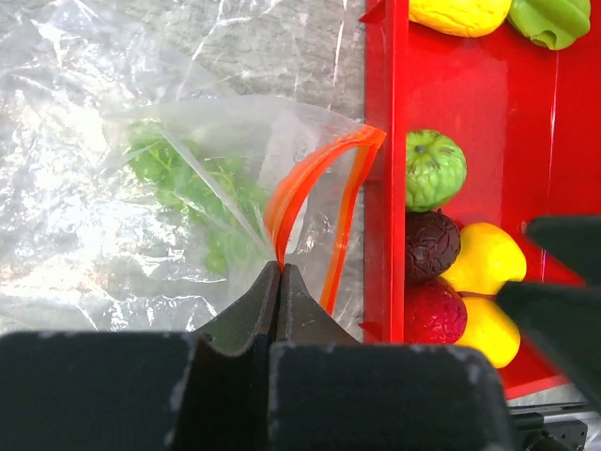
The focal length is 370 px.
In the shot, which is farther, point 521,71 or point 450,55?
point 521,71

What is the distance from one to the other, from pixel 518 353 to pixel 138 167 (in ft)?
1.449

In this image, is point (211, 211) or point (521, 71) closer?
point (211, 211)

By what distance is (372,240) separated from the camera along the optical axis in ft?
1.130

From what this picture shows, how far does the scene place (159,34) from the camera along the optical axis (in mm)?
288

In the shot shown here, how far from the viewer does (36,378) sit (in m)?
0.031

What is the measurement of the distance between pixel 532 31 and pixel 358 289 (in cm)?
32.3

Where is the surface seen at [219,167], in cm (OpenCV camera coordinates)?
(-6.7, -5.0, 30.7)

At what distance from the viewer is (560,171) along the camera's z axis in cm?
43.3

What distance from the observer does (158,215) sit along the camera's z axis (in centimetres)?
30.3

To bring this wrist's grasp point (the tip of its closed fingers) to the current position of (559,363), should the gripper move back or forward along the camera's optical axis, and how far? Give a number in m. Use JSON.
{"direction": "back", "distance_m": 0.037}

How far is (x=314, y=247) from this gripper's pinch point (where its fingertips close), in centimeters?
20.6

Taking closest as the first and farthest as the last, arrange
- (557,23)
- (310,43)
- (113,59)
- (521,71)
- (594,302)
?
1. (594,302)
2. (113,59)
3. (310,43)
4. (557,23)
5. (521,71)

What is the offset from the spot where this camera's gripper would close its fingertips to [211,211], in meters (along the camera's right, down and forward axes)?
(-0.068, -0.031, 0.160)

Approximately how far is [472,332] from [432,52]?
0.285 metres

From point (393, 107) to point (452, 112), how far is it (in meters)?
0.143

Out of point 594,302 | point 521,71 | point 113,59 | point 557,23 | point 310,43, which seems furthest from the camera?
point 521,71

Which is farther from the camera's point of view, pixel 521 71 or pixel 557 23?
pixel 521 71

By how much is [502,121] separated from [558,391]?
0.383 m

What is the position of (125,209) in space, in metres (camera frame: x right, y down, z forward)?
(-0.140, -0.015, 0.294)

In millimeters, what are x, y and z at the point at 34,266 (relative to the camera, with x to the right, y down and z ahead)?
(-202, 29, 278)

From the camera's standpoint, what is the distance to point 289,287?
113 millimetres

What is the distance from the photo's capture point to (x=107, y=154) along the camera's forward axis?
11.25 inches

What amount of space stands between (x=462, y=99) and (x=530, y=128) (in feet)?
0.343

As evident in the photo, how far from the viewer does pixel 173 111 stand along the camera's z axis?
0.298 m

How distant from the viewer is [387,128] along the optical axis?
0.944 feet

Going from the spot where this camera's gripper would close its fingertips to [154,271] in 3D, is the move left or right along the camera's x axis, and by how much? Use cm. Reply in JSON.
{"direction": "left", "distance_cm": 11.5}
